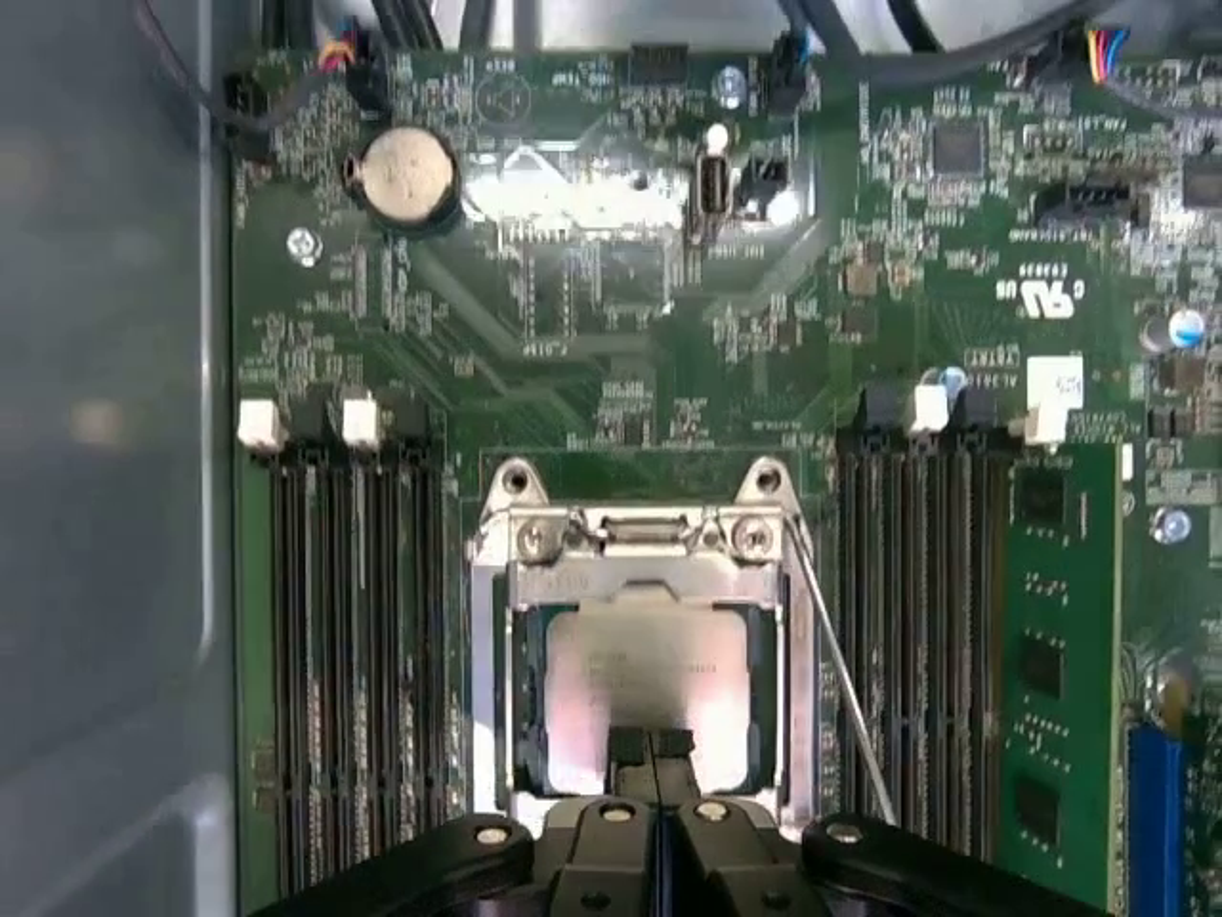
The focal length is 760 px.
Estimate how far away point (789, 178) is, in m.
0.17
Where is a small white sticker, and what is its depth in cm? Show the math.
Pixel: (1054, 377)
Edges: (1028, 383), (1083, 383)
Size in pixels = 1083 - 1028 = 55 px
Physical size ≈ 1.3 cm
Depth = focal length * physical size / size in pixels = 760 * 1.3 / 55 = 18.0 cm
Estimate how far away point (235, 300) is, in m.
0.17
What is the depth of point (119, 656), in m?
0.13
